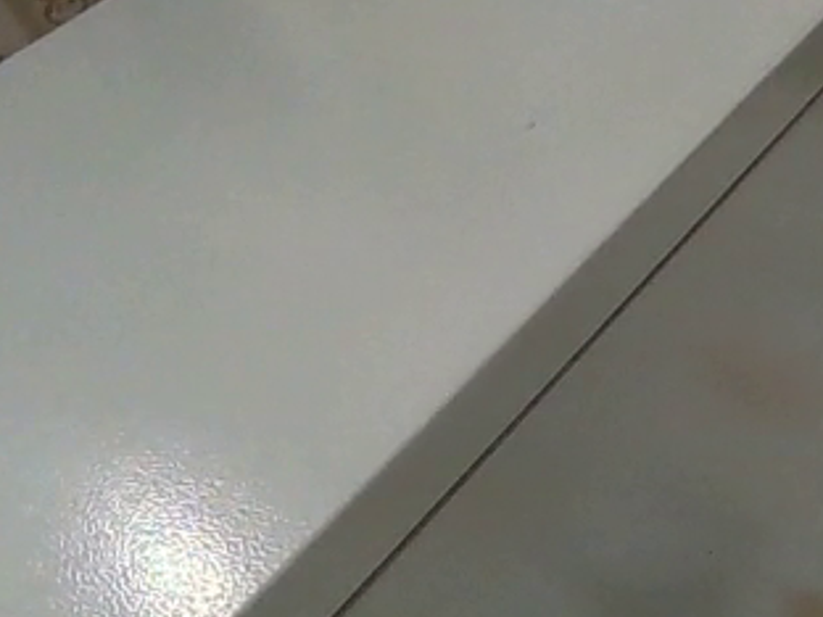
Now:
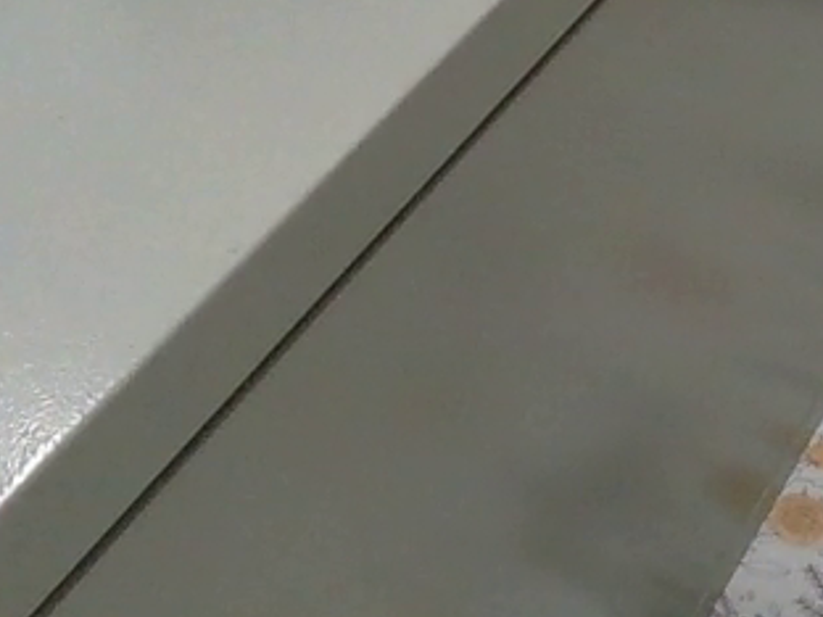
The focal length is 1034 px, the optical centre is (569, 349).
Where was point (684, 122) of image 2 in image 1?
[801, 282]
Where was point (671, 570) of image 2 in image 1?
out of view
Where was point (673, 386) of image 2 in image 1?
[767, 525]
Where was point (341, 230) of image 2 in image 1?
[496, 405]
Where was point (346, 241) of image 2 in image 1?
[499, 414]
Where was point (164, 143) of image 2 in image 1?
[334, 308]
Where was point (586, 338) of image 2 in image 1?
[694, 486]
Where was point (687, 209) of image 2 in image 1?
[796, 361]
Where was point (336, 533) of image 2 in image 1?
out of view
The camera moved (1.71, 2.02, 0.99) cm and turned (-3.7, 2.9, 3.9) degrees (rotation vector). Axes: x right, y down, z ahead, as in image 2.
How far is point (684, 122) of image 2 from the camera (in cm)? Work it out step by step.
Same point in image 1: (801, 282)
Lens distortion: small
With the camera's turn undone = (801, 282) rotated by (3.7, -2.9, -3.9) degrees = (741, 202)
Shift in y = 202 - 122 = 80 px
Pixels from centre = 202 - 349 = -147 px
Depth = (focal length * move down - pixels from centre * move ahead) / shift = (1034 * 2.02 - (-147) * 0.99) / 80 = (2088.68 - (-145.53)) / 80 = 2234.21 / 80 = 27.9 cm
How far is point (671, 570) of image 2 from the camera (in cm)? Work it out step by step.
Same point in image 1: out of view, so can't triangulate
Depth by eye ~ 40.9 cm
